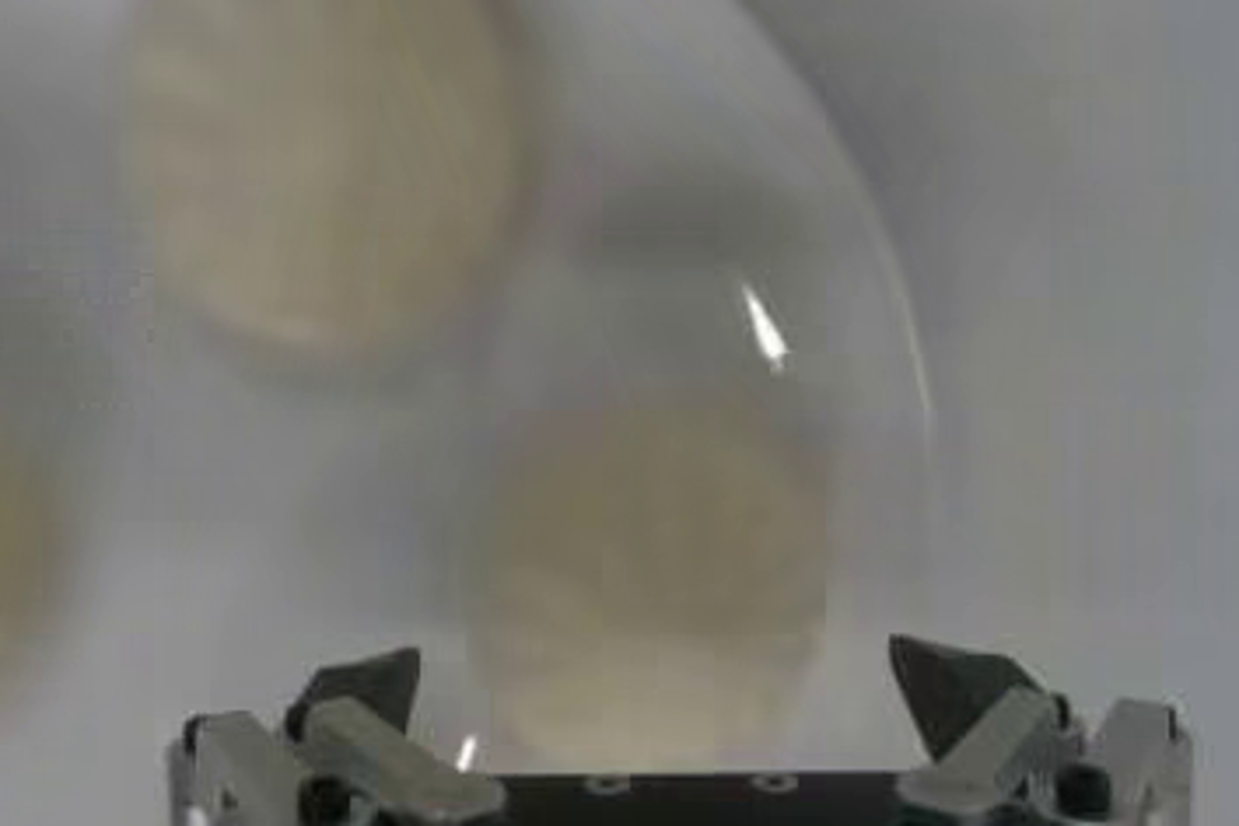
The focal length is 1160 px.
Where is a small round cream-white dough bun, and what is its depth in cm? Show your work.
Position in the image: (327, 92)
Endpoints: (131, 136), (526, 136)
Size in the image = 526 − 131 = 395 px
Real size ≈ 7.9 cm
Depth = focal length × real size / size in the image = 1160 × 7.9 / 395 = 23.2 cm
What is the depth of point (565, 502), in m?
0.256
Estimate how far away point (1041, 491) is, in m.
0.300
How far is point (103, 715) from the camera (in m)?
0.229
